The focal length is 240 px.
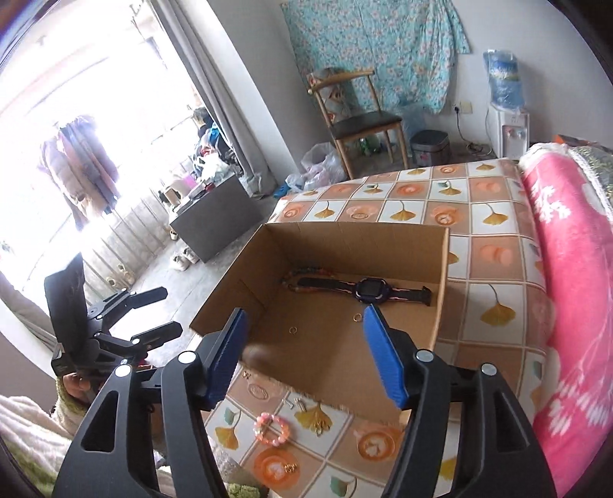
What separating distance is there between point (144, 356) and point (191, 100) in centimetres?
304.0

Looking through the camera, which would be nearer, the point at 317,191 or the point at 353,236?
the point at 353,236

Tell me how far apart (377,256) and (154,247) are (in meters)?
2.616

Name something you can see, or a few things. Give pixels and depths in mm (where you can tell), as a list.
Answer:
- pink bead bracelet [271, 428]
- beaded bracelet [302, 271]
- cardboard box [337, 356]: 310 mm
- ginkgo-print tablecloth [494, 276]: 271 mm
- tiny gold trinket [291, 467]
- purple smartwatch [368, 289]: 350 mm

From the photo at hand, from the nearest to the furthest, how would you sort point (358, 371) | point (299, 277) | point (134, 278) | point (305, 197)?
point (358, 371) < point (299, 277) < point (305, 197) < point (134, 278)

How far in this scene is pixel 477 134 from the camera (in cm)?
126.6

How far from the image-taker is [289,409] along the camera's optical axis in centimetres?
27.8

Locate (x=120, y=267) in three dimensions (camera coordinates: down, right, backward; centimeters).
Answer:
(15.4, -194.0, -194.2)

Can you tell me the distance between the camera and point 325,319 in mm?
362

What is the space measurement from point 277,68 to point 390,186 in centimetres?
157.6

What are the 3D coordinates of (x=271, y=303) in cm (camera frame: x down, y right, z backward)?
(9.5, -6.1, -43.3)

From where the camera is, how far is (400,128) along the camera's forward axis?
112.8 cm

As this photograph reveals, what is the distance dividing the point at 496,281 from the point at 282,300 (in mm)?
370

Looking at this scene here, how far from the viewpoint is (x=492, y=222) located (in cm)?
33.3

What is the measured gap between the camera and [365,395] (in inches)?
9.99

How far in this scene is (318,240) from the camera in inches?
15.12

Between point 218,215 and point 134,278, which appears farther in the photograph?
point 134,278

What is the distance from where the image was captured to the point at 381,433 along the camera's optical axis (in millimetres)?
209
